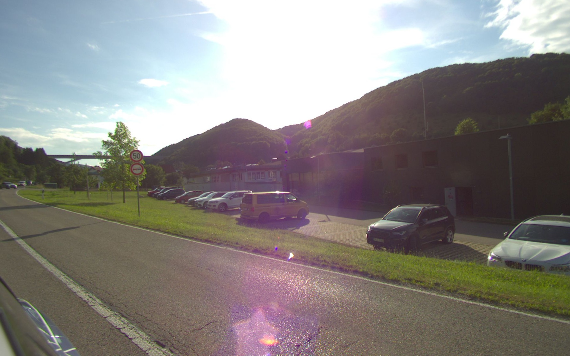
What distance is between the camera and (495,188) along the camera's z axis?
19354 millimetres

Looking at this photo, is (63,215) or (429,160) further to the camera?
(429,160)

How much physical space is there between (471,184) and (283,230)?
14.0 metres

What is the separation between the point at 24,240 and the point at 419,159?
24.0m

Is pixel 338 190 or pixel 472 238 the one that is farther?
pixel 338 190

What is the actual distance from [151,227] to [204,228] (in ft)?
8.95

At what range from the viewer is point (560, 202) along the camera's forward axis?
16.7m

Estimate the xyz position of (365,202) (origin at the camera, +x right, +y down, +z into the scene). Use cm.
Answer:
(817, 240, 2848)

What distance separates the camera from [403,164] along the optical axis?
29.8 metres

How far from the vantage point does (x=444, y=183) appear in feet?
72.4

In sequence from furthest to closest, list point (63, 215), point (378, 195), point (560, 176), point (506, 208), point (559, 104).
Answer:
point (559, 104)
point (378, 195)
point (506, 208)
point (560, 176)
point (63, 215)

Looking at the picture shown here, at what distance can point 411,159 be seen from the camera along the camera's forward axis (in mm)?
24253

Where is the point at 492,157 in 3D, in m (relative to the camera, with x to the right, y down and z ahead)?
(13.87, -1.26, 19.40)

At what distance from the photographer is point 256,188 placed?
5332 cm

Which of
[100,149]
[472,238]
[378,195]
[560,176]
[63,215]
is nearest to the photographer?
[472,238]

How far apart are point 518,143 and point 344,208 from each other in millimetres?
13283

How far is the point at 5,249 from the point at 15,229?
389 cm

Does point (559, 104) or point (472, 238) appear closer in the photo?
point (472, 238)

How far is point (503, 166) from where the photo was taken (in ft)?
62.2

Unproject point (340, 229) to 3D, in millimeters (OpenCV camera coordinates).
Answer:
(3416, 2910, 16882)

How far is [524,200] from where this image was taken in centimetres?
1809

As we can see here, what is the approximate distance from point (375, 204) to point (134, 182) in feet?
76.9

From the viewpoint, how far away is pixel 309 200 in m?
33.2
